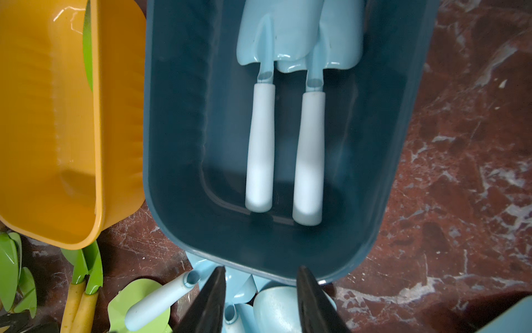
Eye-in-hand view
### Edge to edge, how wide is the pale handle at x=305, y=212? I need it in mm.
22

### Length of the straight line joining the pale handle at x=305, y=212 and the shovel at x=337, y=51? I need it in mm.
117

### camera to the pale handle at x=305, y=212 distance pls
I need it in mm.
157

### How far away does the shovel at x=337, y=51 sit from the point where this was shot? I need it in mm.
136

